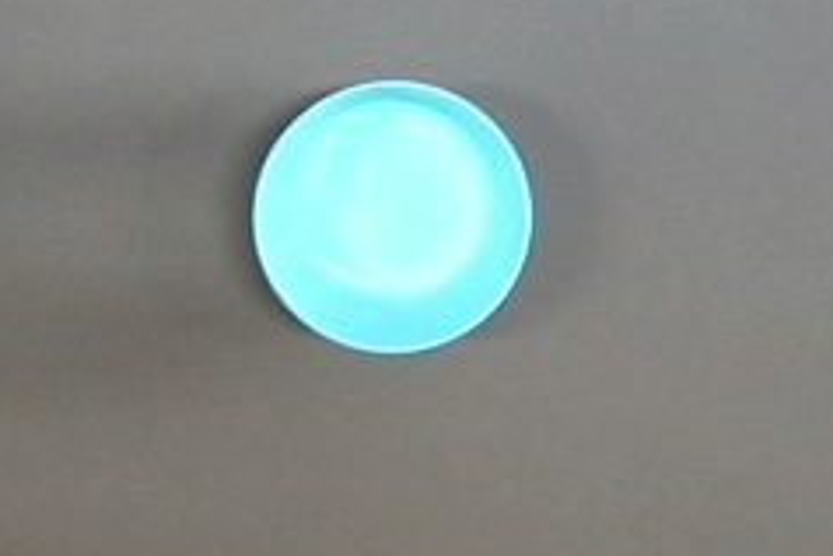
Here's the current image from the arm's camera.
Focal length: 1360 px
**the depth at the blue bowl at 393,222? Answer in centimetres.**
Approximately 62.4 centimetres.

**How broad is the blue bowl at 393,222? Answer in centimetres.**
Approximately 12.5 centimetres.

